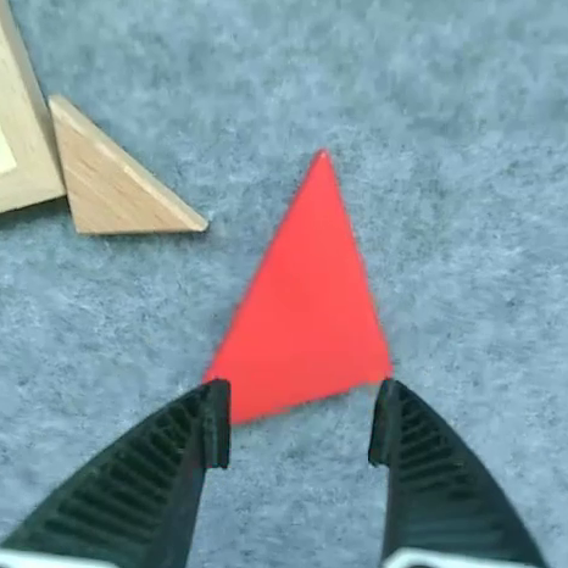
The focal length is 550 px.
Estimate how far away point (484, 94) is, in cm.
13.8
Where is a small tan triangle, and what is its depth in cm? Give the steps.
Position in the image: (112, 183)
Endpoints: (74, 225), (132, 157)
Span in the image = √((132 - 74)² + (225 - 157)²) = 89 px
Actual span ≈ 2.4 cm
Distance = focal length × actual span / span in the image = 550 × 2.4 / 89 = 14.8 cm
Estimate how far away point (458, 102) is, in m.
0.139
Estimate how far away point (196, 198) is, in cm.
15.0
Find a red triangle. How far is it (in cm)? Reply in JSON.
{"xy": [306, 306], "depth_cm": 15.5}
